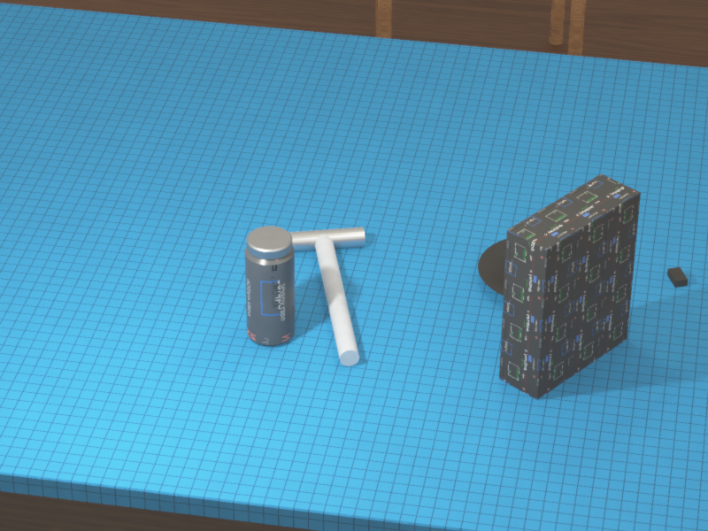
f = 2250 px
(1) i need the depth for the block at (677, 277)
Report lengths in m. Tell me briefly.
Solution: In this image, the depth of the block at (677, 277) is roughly 2.96 meters.
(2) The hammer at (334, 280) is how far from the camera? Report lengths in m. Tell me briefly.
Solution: The hammer at (334, 280) appears at a camera distance of 2.92 meters.
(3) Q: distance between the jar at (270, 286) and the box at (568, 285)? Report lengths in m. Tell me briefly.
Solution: From the jar at (270, 286) to the box at (568, 285) it is 0.37 meters.
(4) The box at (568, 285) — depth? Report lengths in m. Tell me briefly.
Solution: Relative to the camera, the box at (568, 285) sits at a depth of 2.70 meters.
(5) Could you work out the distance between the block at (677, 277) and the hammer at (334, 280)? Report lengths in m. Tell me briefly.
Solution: From the block at (677, 277) to the hammer at (334, 280) it is 0.45 meters.
